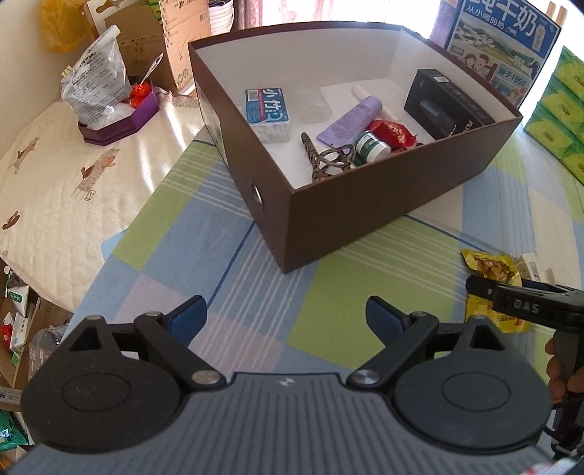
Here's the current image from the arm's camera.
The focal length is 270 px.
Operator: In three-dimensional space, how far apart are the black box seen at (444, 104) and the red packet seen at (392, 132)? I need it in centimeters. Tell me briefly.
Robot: Close to 10 centimetres.
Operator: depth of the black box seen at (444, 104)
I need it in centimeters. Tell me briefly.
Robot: About 30 centimetres from the camera.
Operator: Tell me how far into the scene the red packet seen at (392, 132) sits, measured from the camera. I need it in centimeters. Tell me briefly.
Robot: 30 centimetres from the camera.
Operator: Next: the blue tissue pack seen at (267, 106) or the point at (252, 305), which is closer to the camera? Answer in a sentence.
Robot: The closer one is the point at (252, 305).
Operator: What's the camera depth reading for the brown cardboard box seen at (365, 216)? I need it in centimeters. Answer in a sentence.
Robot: The camera is 21 centimetres from the brown cardboard box seen at (365, 216).
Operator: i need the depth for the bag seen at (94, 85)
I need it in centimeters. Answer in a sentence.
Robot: It's about 66 centimetres away.
